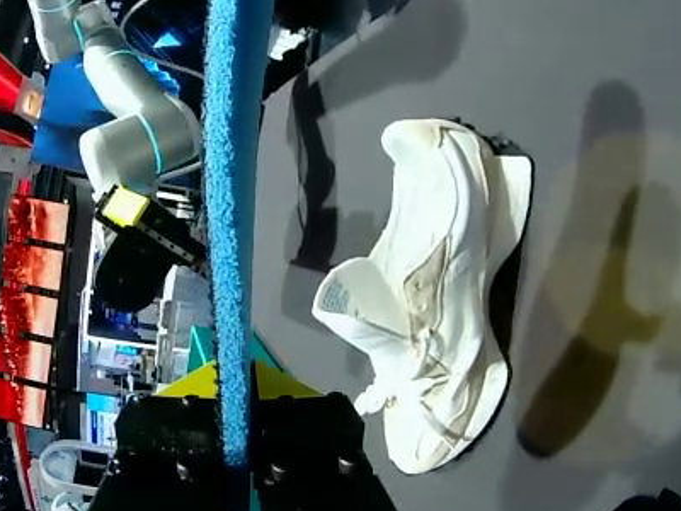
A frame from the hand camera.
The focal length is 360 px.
**Question:** Which of pixel 448,246 and pixel 276,171 is at the greater distance from the camera? Answer in a sentence.
**Answer:** Given pixel 448,246 and pixel 276,171, the farther one from the lens is pixel 276,171.

**Question:** Please report the distance between the lens and pixel 189,423. Roughly is fine. Answer in a sentence.
**Answer:** The distance between the lens and pixel 189,423 is 8 cm.

**Question:** I'm trying to tell which is farther from the camera, pixel 433,370 or pixel 79,331. Answer in a sentence.
**Answer:** Of pixel 433,370 and pixel 79,331, the camera is farther from pixel 79,331.

